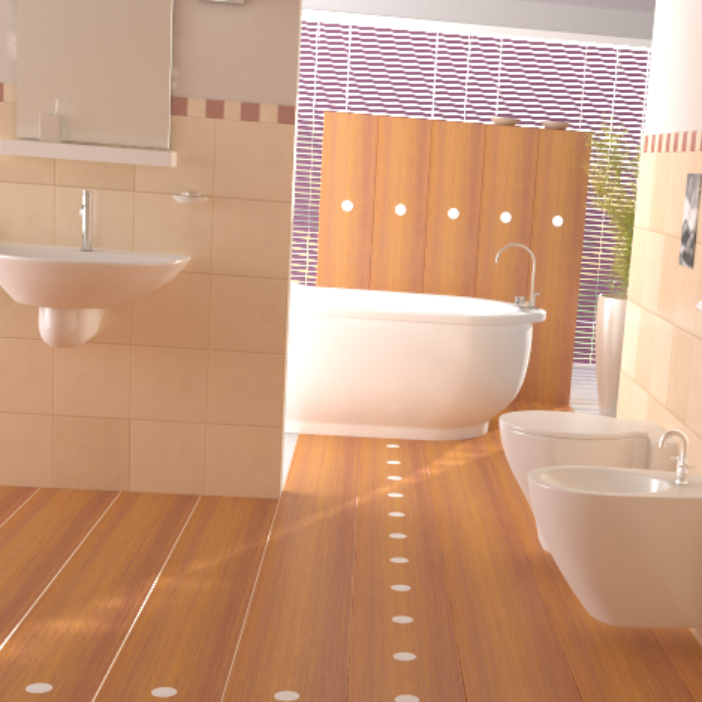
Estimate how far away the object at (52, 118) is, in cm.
442.8
